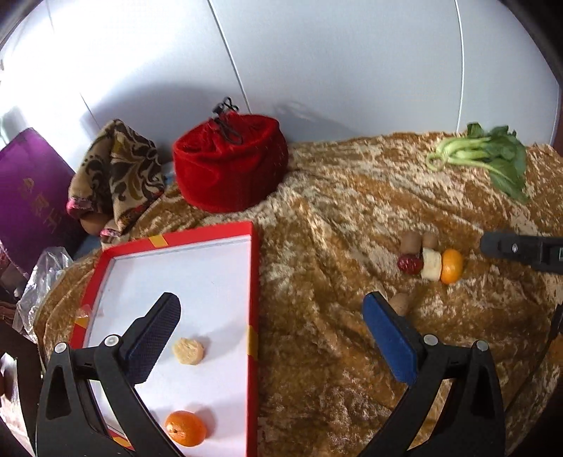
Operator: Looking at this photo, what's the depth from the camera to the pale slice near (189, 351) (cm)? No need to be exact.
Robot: 16 centimeters
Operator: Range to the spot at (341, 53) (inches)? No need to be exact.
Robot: 9 inches
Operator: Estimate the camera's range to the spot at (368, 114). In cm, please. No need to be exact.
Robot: 30 centimeters
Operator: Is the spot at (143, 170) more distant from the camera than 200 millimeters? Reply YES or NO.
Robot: YES
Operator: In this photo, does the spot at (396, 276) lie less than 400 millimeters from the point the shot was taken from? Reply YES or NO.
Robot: YES
